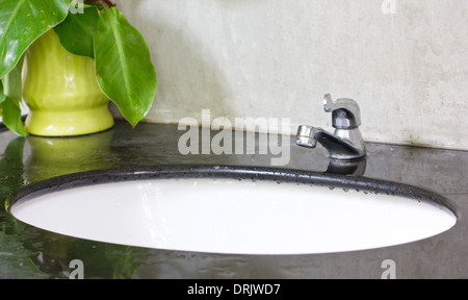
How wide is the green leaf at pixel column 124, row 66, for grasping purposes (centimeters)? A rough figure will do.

Around 8cm across.

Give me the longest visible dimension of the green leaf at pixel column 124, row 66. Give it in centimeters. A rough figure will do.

around 16cm

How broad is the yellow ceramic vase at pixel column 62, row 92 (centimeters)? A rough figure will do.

I'd say 15cm.

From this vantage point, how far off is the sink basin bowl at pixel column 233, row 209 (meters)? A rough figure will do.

Somewhere near 1.30m.

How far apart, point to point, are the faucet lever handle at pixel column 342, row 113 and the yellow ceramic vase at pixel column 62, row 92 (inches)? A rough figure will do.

roughly 17in

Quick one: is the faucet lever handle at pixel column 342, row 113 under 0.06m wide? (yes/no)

yes

